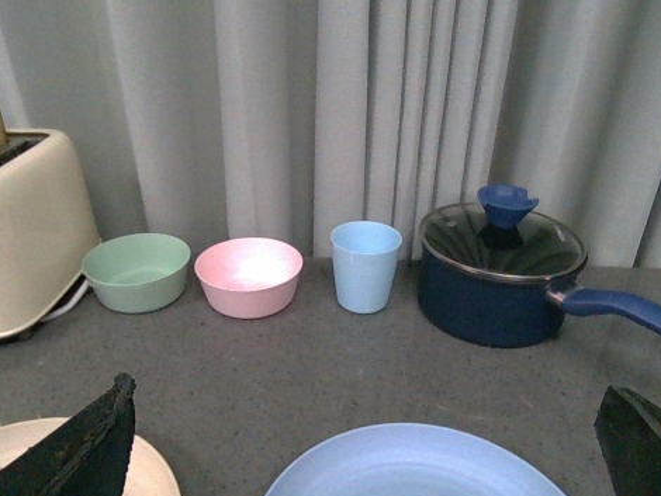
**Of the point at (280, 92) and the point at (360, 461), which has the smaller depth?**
The closer one is the point at (360, 461).

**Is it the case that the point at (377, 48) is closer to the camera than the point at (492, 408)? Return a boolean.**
false

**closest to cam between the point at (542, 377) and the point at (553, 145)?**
Should be the point at (542, 377).

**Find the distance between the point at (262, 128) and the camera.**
62.8 cm, roughly.

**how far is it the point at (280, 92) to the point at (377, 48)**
roughly 11.4 cm

